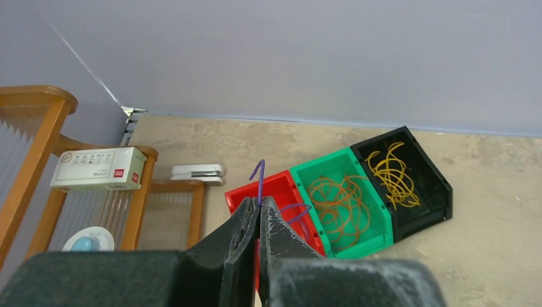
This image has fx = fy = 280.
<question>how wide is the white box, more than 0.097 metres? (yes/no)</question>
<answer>No.</answer>
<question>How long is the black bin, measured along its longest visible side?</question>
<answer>I'd put the black bin at 0.181 metres.</answer>
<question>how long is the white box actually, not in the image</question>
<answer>Somewhere around 0.118 metres.</answer>
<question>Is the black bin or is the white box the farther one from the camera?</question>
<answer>The black bin is further.</answer>
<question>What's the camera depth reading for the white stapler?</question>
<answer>It's about 0.553 metres away.</answer>
